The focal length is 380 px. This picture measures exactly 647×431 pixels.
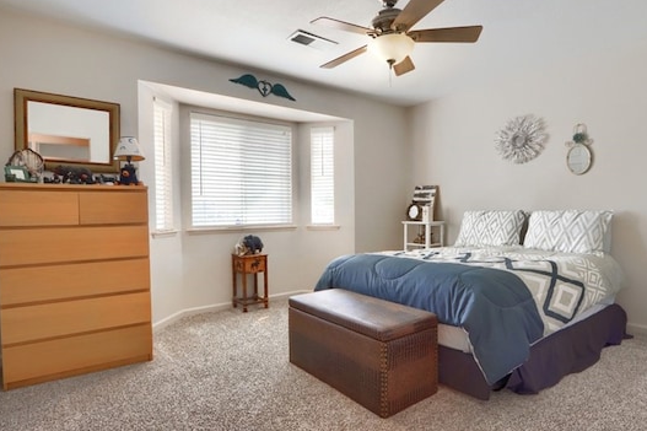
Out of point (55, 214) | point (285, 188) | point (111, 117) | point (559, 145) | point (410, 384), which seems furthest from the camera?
point (285, 188)

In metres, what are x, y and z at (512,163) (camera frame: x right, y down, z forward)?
(2.03, -0.55, 4.04)

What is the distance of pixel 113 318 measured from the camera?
102 inches

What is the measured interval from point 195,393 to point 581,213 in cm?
338

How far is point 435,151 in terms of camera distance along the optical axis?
15.9 feet

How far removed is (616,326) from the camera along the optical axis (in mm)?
2994

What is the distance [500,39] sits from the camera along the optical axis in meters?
3.08

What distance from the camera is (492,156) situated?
4.21 metres

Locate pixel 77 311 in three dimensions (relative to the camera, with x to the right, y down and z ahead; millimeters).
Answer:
(-1600, 626, 2468)

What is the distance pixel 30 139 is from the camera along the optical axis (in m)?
2.71

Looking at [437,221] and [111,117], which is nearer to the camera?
[111,117]

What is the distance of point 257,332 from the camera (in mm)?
3375

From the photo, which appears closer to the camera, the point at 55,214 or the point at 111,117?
the point at 55,214

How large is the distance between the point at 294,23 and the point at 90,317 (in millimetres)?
2493

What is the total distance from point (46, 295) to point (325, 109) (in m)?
3.19

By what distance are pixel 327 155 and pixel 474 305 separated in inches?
123

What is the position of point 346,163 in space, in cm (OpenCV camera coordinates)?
(29, -64, 470)

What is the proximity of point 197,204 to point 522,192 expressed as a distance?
345cm

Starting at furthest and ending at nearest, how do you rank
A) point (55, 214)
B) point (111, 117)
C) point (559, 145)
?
point (559, 145)
point (111, 117)
point (55, 214)

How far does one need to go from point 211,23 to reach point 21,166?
1599 millimetres

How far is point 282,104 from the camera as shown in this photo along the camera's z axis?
4.07m

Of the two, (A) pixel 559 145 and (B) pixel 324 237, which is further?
(B) pixel 324 237

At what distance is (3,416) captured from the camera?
1.99 metres
